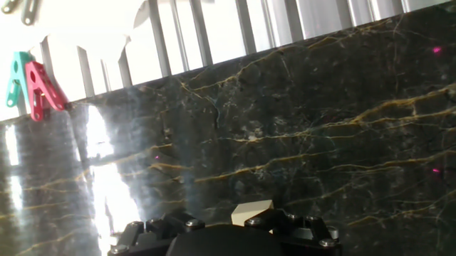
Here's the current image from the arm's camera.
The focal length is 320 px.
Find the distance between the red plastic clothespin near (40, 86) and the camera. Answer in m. 0.306 m.
